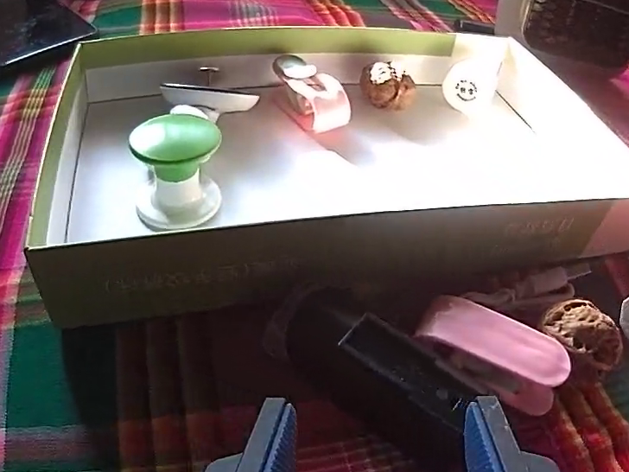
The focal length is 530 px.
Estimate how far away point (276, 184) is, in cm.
21.2
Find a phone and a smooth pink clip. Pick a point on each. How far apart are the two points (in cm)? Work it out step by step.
Phone: pixel (22, 29), depth: about 26.5 cm
Smooth pink clip: pixel (502, 354), depth: about 15.1 cm
Gap in the image plane: about 32.9 cm
Depth gap = 26.5 - 15.1 = 11.4 cm
Straight-line distance = sqrt(gap in the image plane^2 + depth gap^2) = sqrt(32.9^2 + 11.4^2) = 34.8 cm
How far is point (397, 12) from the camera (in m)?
0.391
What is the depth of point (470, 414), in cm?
11.2
